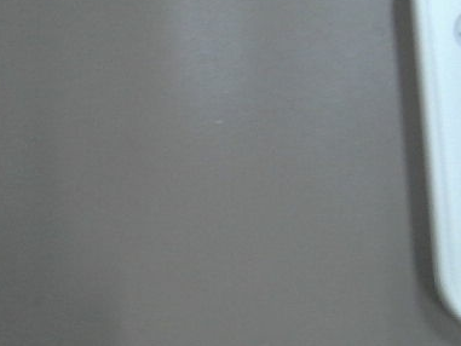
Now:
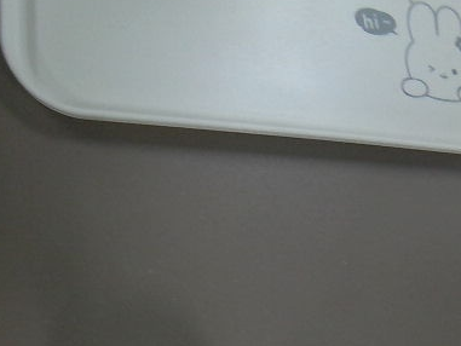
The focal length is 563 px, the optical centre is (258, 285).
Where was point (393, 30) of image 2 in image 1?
out of view
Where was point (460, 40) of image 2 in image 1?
out of view
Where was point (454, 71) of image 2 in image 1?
out of view
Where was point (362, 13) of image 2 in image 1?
out of view
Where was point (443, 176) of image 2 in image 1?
out of view
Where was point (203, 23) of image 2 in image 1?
out of view
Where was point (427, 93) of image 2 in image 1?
out of view
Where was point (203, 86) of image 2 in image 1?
out of view
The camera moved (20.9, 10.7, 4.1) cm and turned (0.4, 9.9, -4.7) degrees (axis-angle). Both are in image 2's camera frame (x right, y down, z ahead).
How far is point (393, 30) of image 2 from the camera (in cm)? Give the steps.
Match in image 1: out of view, so can't triangulate
Estimated depth ≈ 33.7 cm
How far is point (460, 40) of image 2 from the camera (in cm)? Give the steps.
Match in image 1: out of view, so can't triangulate
Estimated depth ≈ 35.5 cm
